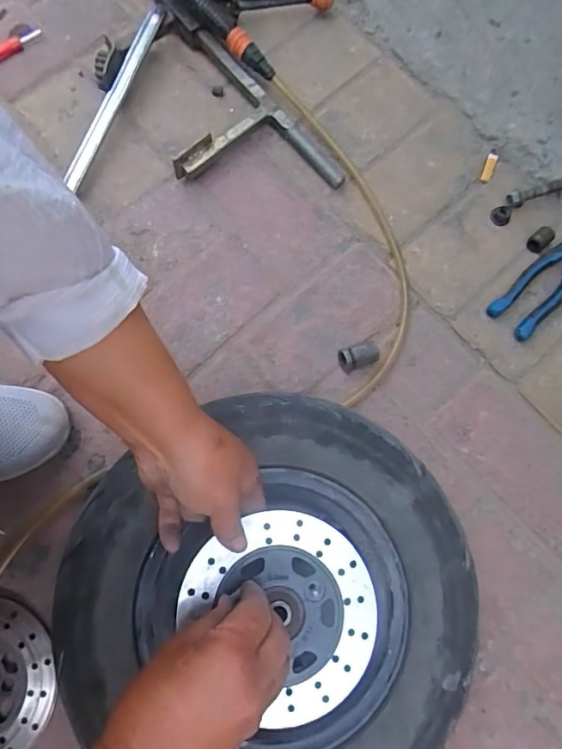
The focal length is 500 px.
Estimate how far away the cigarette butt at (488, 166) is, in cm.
59.7
